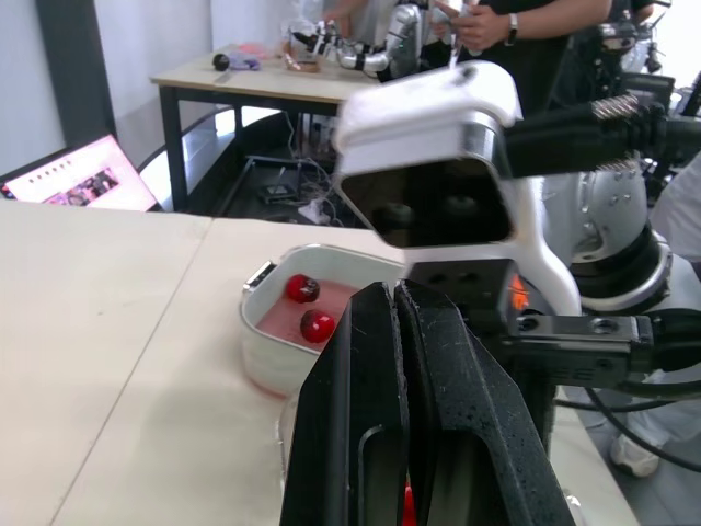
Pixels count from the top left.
- the pink colander seen at <278, 322> depth from viewpoint: 14.9 inches
- the surface at <471, 23> depth from viewpoint: 36.5 inches
- the surface at <503, 258> depth from viewpoint: 5.3 inches
- the surface at <509, 180> depth from viewpoint: 4.4 inches
- the surface at <576, 167> depth from viewpoint: 4.1 inches
